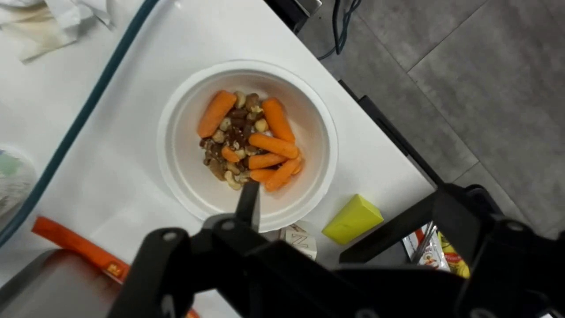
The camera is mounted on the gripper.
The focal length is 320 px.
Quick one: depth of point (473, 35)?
I'd say 107.3 centimeters.

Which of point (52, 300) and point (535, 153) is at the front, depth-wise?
Point (52, 300) is closer to the camera.

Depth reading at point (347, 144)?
Approximately 32.8 centimeters.

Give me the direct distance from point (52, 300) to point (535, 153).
Just about 145.7 centimeters.

